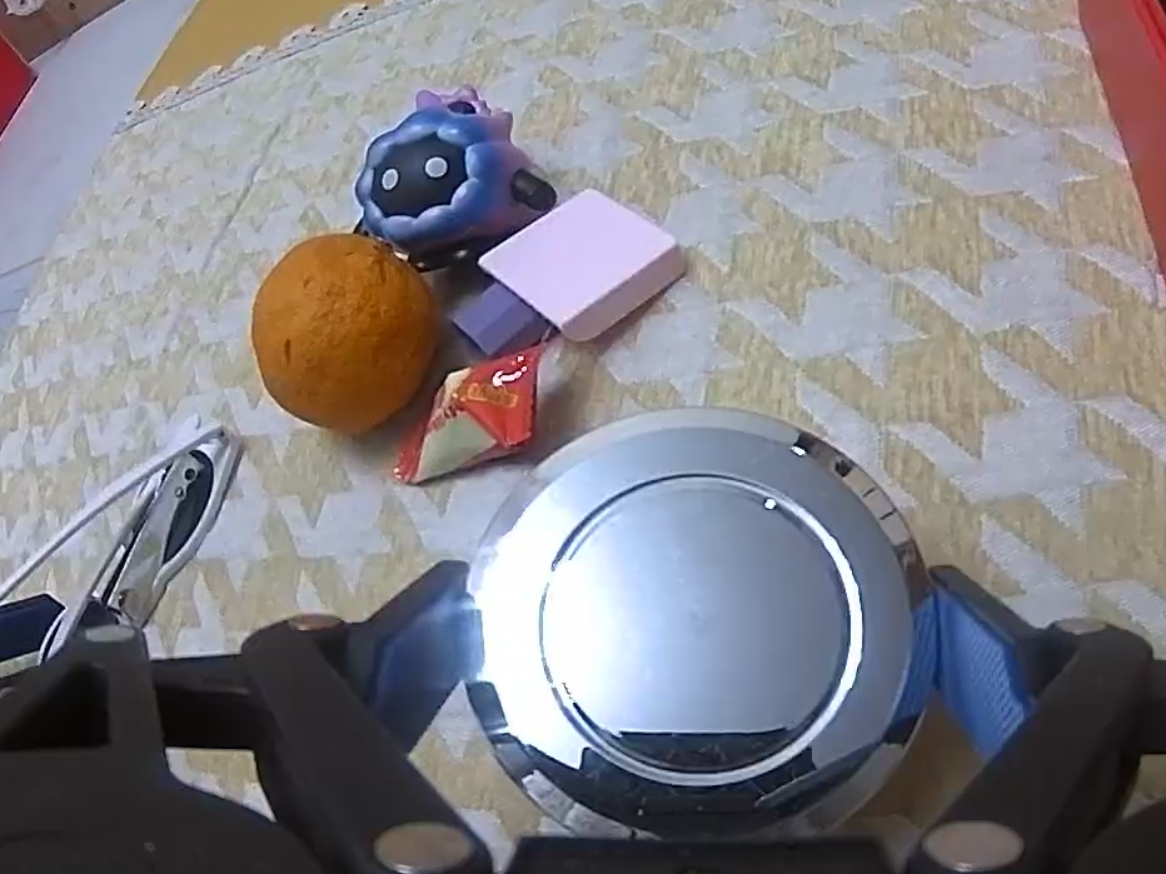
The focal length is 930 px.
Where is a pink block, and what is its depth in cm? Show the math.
Location: (581, 264)
Edge pixels: (530, 304), (650, 217)
Size in pixels = √((650 − 530)² + (304 − 217)²) = 148 px
Physical size ≈ 4.0 cm
Depth = focal length × physical size / size in pixels = 930 × 4.0 / 148 = 25.1 cm
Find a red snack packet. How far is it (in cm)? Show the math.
Location: (471, 426)
Edge pixels: (456, 371), (486, 463)
Size in pixels = √((486 − 456)² + (463 − 371)²) = 97 px
Physical size ≈ 2.4 cm
Depth = focal length × physical size / size in pixels = 930 × 2.4 / 97 = 23.0 cm
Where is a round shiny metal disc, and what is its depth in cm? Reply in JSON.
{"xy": [689, 614], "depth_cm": 11.9}
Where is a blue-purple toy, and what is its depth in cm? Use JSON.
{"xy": [434, 170], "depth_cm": 24.7}
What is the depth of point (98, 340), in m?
0.340
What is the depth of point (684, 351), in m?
0.237
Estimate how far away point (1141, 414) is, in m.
0.188
